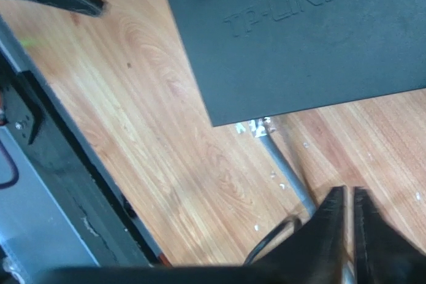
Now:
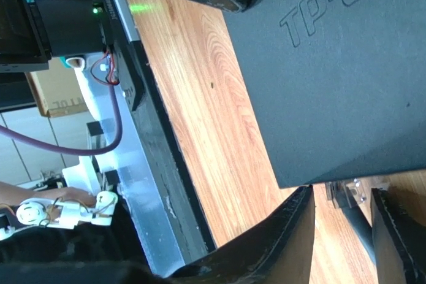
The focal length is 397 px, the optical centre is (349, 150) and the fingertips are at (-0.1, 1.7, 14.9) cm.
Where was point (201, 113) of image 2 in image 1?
[119, 100]
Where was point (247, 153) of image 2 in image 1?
[173, 108]
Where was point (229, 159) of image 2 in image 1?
[154, 126]
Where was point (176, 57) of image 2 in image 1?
[84, 60]
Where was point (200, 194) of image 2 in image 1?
[125, 190]
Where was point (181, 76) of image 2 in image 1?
[91, 76]
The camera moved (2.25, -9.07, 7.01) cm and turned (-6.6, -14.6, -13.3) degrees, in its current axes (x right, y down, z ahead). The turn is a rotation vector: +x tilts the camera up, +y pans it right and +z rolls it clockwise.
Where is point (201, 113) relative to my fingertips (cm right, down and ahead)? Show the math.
Match in image 1: (119, 100)
Lens distortion: small
Without the rotation = (119, 100) rotated by (6.6, 14.6, 13.3) degrees = (255, 23)
Parallax in y = 23 - 113 = -90 px
Pixels from centre = 23 - 150 = -127 px
Depth = (focal length × move down - pixels from centre × move ahead) / parallax = (397 × (-9.07) - (-127) × 7.01) / (-90) = (-3600.79 - (-890.27)) / (-90) = -2710.52 / (-90) = 30.1 cm
Right of the camera = (x - centre x) × depth / focal length = (201 - 349) × 30.1 / 397 = -11.2 cm
Down from the camera = (y - centre y) × depth / focal length = (113 - 150) × 30.1 / 397 = -2.8 cm
Offset = (right, down, depth) - fingertips = (-11.2, -2.8, 30.1) - (-0.1, 1.7, 14.9) = (-11.1, -4.5, 15.2) cm
Between the fingers? no
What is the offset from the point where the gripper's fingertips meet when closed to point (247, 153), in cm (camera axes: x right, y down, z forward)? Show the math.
Match in image 1: (173, 108)
Lens distortion: small
Without the rotation = (173, 108) rotated by (6.6, 14.6, 13.3) degrees = (299, 39)
Parallax in y = 39 - 153 = -114 px
Pixels from centre = 39 - 150 = -111 px
Depth = (focal length × move down - pixels from centre × move ahead) / parallax = (397 × (-9.07) - (-111) × 7.01) / (-114) = (-3600.79 - (-778.11)) / (-114) = -2822.68 / (-114) = 24.8 cm
Right of the camera = (x - centre x) × depth / focal length = (247 - 349) × 24.8 / 397 = -6.4 cm
Down from the camera = (y - centre y) × depth / focal length = (153 - 150) × 24.8 / 397 = 0.2 cm
Offset = (right, down, depth) - fingertips = (-6.4, 0.2, 24.8) - (-0.1, 1.7, 14.9) = (-6.3, -1.5, 9.9) cm
Between the fingers? no
